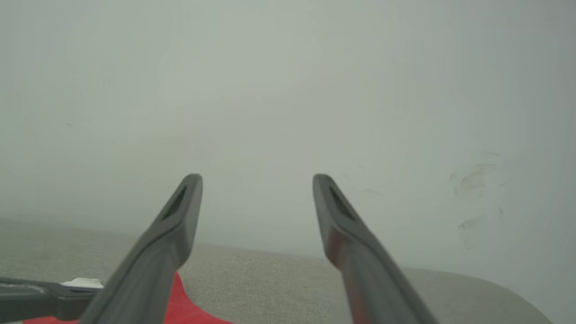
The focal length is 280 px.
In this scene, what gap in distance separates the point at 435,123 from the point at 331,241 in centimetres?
53.6

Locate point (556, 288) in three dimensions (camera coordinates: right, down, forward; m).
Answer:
(0.568, 0.268, 0.622)

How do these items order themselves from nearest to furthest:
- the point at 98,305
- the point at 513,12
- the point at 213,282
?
the point at 98,305, the point at 213,282, the point at 513,12

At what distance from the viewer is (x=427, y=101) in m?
0.538

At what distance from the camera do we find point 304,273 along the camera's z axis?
1.324 ft

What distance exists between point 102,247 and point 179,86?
32.4 centimetres

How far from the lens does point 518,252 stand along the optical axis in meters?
0.604

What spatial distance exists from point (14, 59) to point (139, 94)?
0.985ft

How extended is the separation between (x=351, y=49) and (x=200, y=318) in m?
0.483

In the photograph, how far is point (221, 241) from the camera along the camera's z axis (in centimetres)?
61.5

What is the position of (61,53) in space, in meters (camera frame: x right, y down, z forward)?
(-0.469, -0.229, 0.525)

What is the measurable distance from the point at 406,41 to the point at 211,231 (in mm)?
537

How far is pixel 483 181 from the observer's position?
570mm

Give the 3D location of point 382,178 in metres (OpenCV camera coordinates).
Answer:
(0.183, 0.033, 0.574)

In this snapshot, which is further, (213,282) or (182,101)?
(182,101)

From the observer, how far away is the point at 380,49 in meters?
0.519

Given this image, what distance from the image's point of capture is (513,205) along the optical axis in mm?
580

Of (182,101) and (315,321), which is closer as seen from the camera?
(315,321)

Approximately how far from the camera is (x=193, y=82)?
1.759ft

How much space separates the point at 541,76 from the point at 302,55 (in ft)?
1.377

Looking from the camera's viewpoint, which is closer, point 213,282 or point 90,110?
point 213,282

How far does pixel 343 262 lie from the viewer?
3.17 inches

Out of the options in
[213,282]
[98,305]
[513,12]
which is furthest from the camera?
[513,12]
